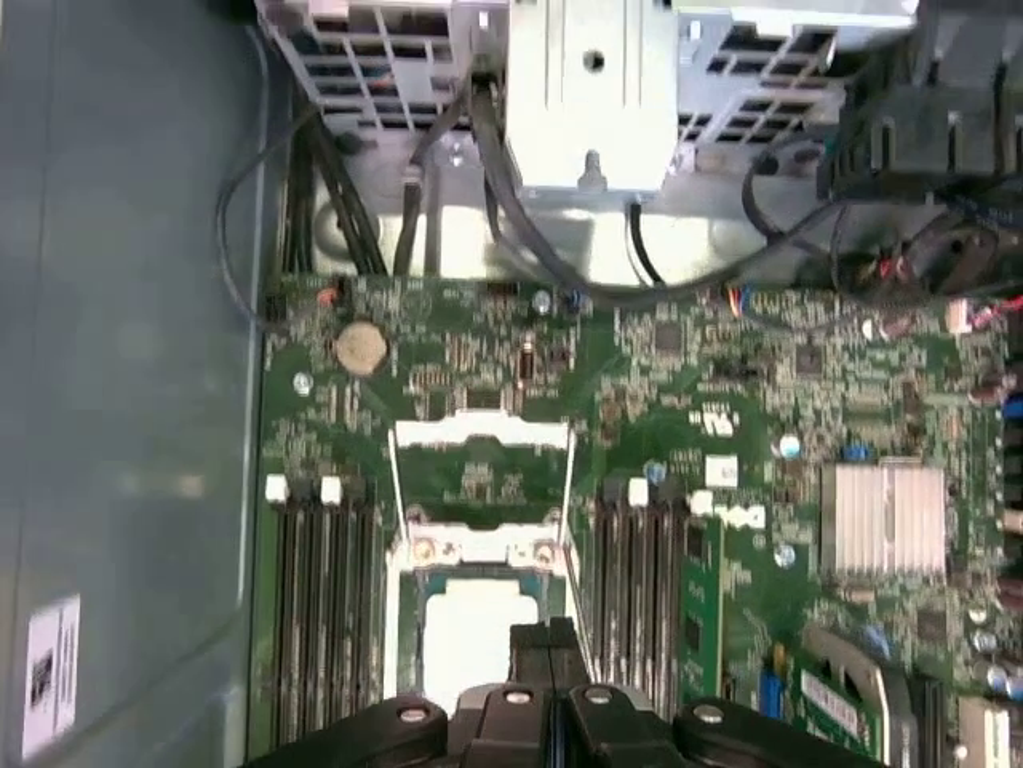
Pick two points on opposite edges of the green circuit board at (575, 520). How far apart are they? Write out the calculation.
Real size ≈ 29.8 cm
Opposite edges: (256, 515), (998, 528)
Apparent size = √((998 − 256)² + (528 − 515)²) = 742 px
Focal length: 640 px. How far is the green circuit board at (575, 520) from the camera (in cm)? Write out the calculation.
Depth = focal length × real size / apparent size = 640 × 29.8 / 742 = 25.7 cm
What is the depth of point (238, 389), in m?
0.237
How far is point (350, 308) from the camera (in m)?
0.255
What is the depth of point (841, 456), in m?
0.255
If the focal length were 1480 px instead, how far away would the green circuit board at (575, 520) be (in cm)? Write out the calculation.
Depth = focal length × real size / apparent size = 1480 × 29.8 / 742 = 59.4 cm
